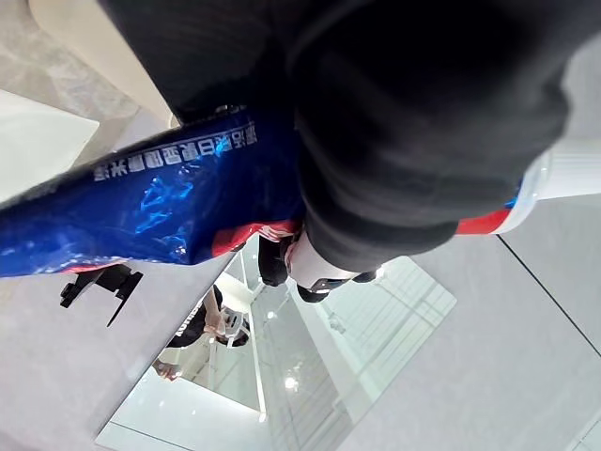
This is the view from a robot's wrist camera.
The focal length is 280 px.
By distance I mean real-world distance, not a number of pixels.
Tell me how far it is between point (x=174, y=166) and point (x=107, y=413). 81.4cm
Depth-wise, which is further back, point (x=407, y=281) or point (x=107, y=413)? Point (x=407, y=281)
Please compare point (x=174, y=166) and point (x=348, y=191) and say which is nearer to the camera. Point (x=348, y=191)
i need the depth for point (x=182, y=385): 68.4cm
